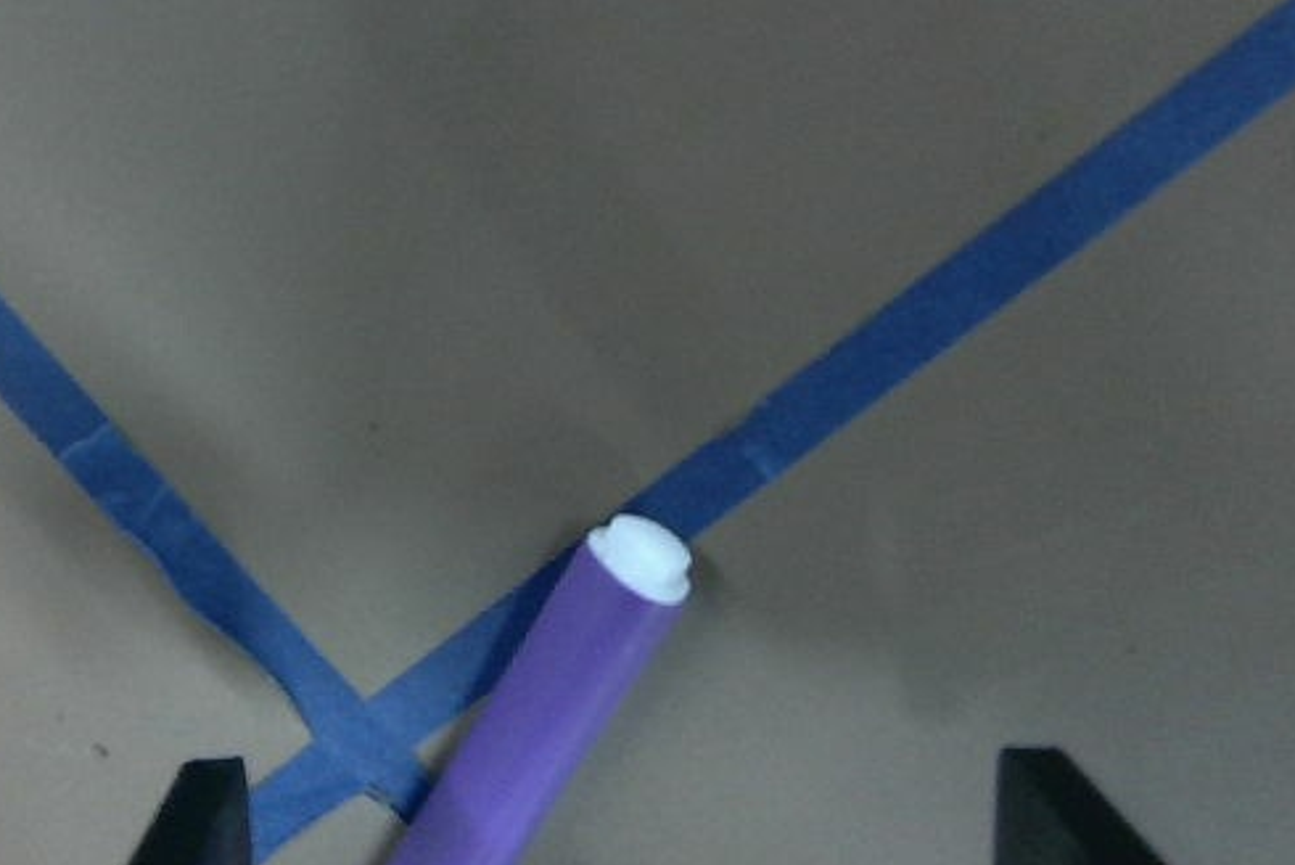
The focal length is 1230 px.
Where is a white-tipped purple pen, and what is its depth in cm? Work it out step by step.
Pixel: (614, 601)
Endpoints: (471, 733), (559, 788)
Size in pixels = √((559 - 471)² + (788 - 733)²) = 104 px
True size ≈ 1.4 cm
Depth = focal length · true size / size in pixels = 1230 · 1.4 / 104 = 16.6 cm
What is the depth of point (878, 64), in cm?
15.8
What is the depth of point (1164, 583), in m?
0.17
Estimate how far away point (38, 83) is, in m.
0.16
